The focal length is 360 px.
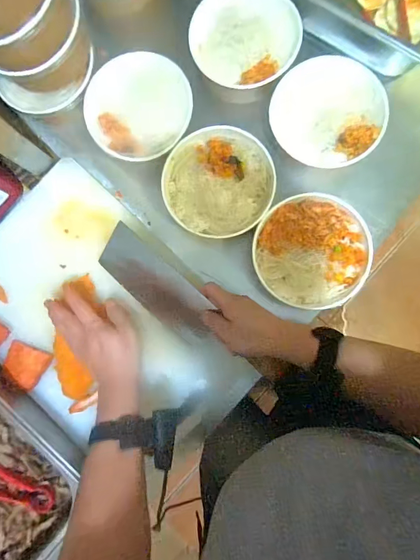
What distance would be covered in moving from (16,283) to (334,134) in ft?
1.770

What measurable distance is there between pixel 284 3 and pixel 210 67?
0.138 meters

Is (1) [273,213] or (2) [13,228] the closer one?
(1) [273,213]

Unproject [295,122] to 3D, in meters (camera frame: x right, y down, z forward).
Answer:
(0.124, -0.230, 0.531)

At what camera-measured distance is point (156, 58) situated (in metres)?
0.521

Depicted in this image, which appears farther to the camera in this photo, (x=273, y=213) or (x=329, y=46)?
(x=329, y=46)

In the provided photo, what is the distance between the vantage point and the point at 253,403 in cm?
45.8

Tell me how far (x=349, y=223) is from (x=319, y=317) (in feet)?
2.981

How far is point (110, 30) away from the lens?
1.910 ft

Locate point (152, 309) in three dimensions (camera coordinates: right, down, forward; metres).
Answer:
(-0.087, 0.044, 0.539)

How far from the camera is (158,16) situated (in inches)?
23.61

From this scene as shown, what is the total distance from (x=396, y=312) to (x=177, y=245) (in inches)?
44.64

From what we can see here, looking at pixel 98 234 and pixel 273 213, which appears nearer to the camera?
pixel 273 213

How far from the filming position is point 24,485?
53.0 cm

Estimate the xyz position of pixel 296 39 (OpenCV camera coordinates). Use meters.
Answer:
(0.126, -0.351, 0.532)

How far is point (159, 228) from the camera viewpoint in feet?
1.922

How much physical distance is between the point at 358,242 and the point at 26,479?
0.600 meters

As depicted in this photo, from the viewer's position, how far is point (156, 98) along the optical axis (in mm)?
546

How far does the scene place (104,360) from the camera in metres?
0.458

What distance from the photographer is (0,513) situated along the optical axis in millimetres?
533

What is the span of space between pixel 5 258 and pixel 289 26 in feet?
1.829
